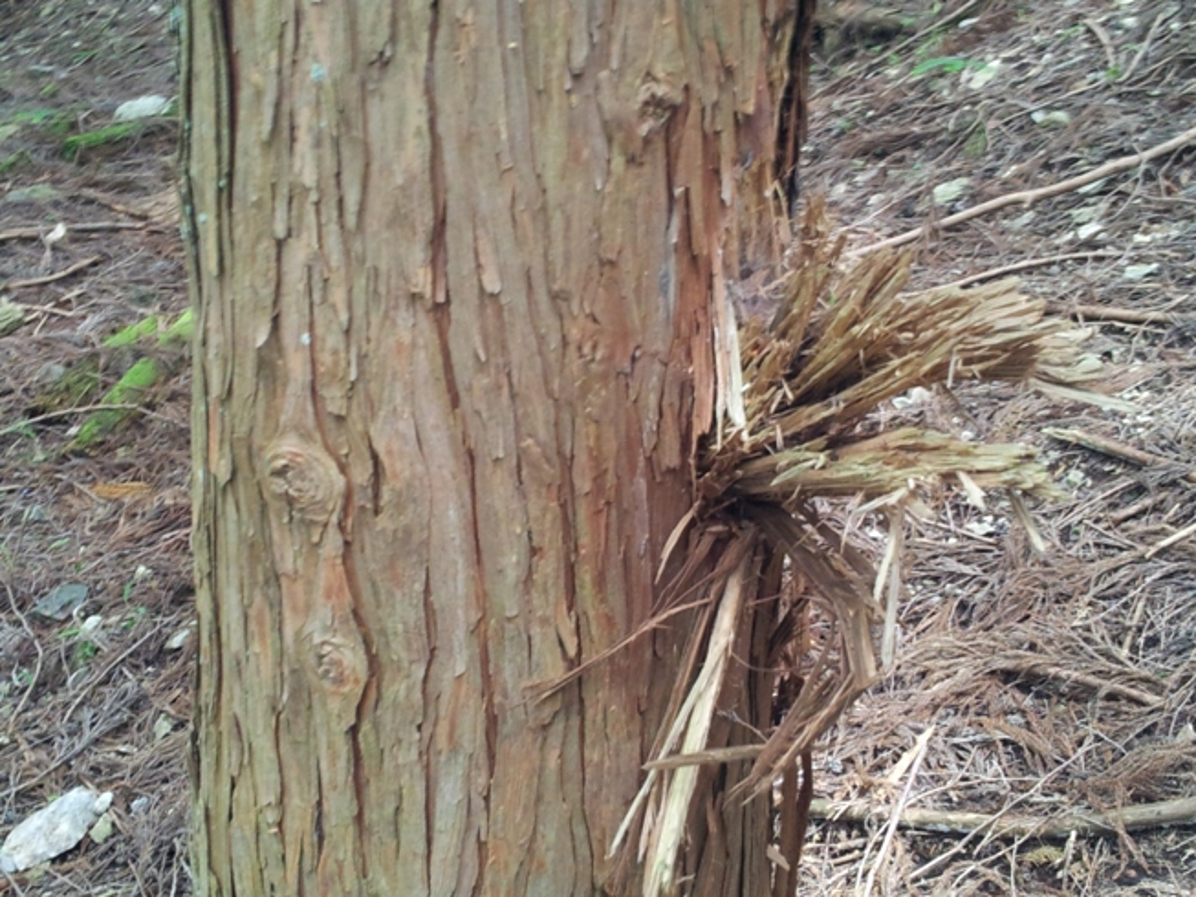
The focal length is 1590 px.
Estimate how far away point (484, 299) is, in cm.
110.2
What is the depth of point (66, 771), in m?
1.740
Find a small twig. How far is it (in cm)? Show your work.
Pixel: (1024, 268)
Edges: (936, 288), (1119, 253)
Size in the image = sqrt((1119 - 936)**2 + (288 - 253)**2) = 186 px
Physical size ~ 24.0 cm
Depth = focal length * physical size / size in the image = 1590 * 24.0 / 186 = 205.2 cm
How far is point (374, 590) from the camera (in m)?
1.128
